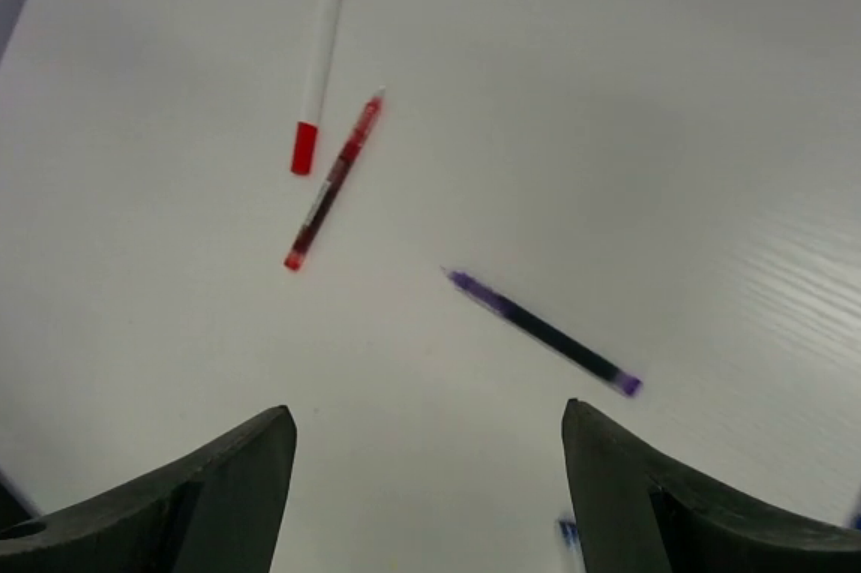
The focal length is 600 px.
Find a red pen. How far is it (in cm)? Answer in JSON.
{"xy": [347, 156], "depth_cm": 35.7}
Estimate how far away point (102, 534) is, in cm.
7.1
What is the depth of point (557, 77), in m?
0.316
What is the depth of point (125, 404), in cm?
41.3
